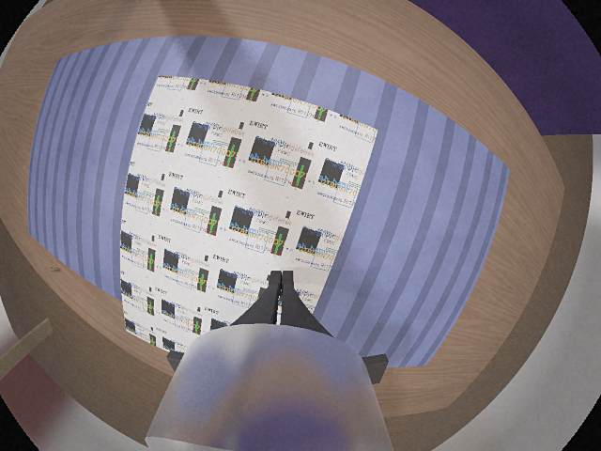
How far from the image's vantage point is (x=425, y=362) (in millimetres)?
227

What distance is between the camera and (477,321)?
0.223 metres

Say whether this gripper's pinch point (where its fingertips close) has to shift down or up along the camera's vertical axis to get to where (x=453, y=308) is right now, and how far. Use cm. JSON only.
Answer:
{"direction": "down", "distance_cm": 6.2}

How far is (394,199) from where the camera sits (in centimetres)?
17.5

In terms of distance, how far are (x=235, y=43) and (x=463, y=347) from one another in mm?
487

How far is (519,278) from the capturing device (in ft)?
0.714

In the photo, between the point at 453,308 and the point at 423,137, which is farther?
the point at 453,308

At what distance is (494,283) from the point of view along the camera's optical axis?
0.210 metres

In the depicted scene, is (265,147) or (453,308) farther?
(453,308)

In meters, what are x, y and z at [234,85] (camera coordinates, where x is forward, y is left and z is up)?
(0.146, 0.055, 0.117)

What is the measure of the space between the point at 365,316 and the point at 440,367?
21.2cm

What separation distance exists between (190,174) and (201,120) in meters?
0.046

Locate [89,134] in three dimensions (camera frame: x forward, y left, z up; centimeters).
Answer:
(13.9, 23.3, 10.0)

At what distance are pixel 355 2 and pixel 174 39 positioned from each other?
7.42 inches

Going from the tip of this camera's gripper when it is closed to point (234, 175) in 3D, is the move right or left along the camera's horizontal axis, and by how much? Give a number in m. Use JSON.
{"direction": "left", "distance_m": 0.038}

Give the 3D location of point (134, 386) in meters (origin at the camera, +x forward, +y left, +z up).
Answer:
(1.045, 1.394, -1.354)

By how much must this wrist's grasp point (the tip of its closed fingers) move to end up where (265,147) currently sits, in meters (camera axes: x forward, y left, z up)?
(-0.016, 0.013, 0.105)

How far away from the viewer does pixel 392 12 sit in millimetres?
134

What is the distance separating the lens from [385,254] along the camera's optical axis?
18.5 centimetres

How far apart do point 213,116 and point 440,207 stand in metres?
0.223

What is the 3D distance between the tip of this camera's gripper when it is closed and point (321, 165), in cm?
9.7

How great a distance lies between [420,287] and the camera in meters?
0.196

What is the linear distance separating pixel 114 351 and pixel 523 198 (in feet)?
6.922

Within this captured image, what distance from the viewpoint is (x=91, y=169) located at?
148mm
